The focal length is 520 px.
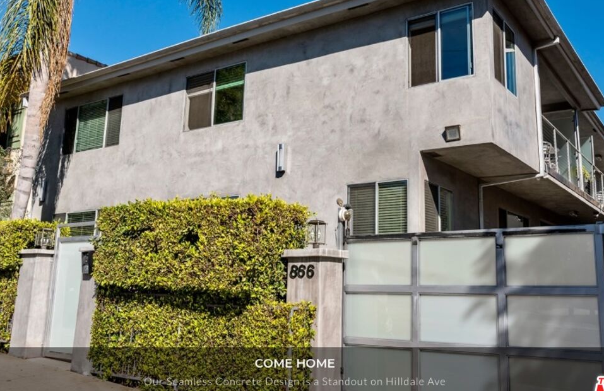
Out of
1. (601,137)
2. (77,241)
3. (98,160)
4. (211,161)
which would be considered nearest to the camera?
(77,241)

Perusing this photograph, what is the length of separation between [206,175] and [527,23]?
7.13 m

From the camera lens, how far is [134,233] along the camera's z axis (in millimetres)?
7906

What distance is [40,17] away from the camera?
37.2 feet

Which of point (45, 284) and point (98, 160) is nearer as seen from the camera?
point (45, 284)

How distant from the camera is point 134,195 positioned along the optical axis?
12562 millimetres

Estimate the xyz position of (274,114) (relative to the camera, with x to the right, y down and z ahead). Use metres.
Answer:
(-0.57, -1.65, 10.62)

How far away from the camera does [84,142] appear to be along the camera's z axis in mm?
14132

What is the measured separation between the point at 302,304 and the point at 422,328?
5.33 ft

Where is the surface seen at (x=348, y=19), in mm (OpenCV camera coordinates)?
(875, -3355, 9912)

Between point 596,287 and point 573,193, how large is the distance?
703cm

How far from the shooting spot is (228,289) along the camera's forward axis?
6.80m

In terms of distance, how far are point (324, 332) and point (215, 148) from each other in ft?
19.4

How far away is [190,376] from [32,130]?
8.04 meters

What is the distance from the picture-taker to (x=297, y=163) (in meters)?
10.1

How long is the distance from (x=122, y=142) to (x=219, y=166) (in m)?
3.45

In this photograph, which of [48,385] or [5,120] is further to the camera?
[5,120]

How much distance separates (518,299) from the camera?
20.4 feet

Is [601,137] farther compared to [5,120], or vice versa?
[601,137]

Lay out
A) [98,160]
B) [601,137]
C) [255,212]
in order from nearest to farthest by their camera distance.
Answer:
[255,212] < [98,160] < [601,137]

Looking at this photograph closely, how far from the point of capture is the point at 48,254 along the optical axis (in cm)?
971

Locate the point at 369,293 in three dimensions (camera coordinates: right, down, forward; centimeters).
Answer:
(93, 135, 724)

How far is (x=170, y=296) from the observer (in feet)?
24.8
